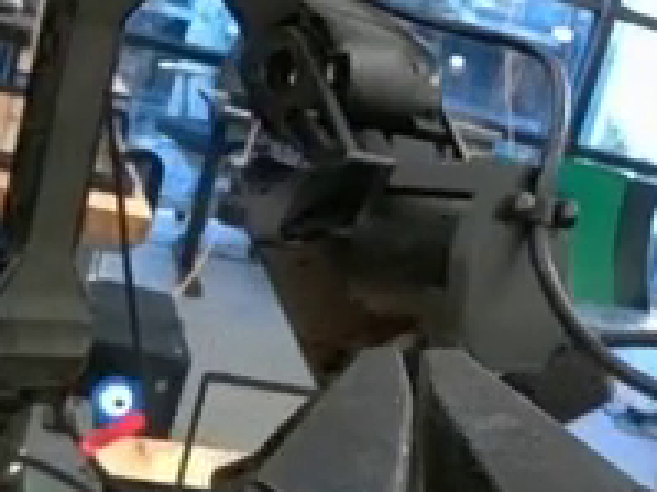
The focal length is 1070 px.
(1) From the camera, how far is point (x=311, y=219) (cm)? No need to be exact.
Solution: About 43 cm.
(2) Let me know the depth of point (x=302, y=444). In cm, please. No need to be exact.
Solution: 8 cm or so.
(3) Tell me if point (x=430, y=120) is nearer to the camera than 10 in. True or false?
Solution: False.
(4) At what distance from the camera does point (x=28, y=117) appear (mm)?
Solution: Approximately 634 mm.
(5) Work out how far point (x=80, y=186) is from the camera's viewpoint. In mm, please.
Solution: The depth is 640 mm.
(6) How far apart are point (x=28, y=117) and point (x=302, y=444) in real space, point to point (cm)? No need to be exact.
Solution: About 59 cm apart.
